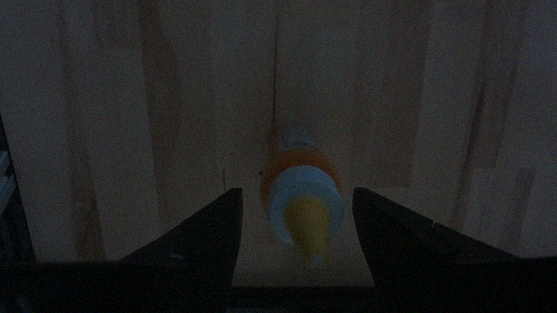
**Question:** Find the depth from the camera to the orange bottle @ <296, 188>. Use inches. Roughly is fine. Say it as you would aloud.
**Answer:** four inches

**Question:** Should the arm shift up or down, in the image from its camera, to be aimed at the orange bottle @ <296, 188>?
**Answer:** up

